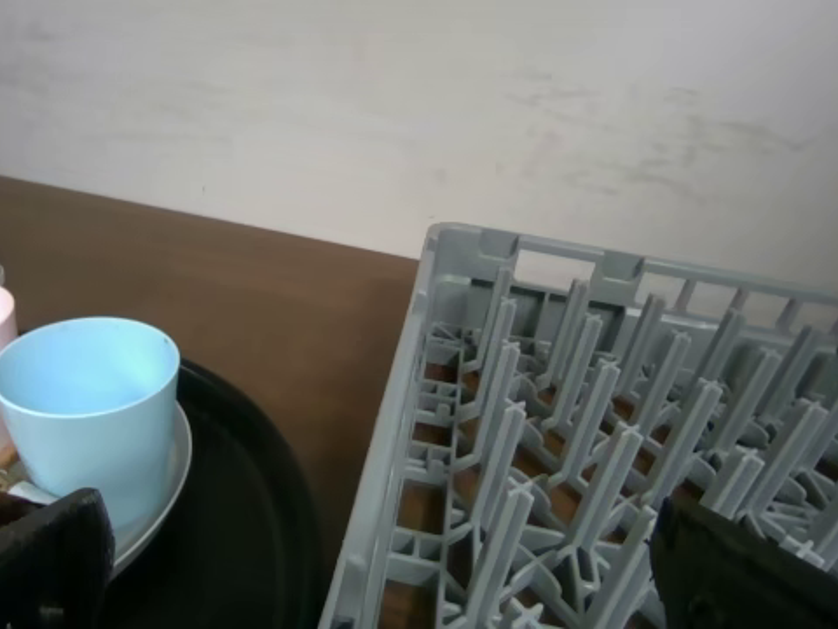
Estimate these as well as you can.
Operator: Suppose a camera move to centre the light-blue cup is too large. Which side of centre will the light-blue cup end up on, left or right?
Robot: right
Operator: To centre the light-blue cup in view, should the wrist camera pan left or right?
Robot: left
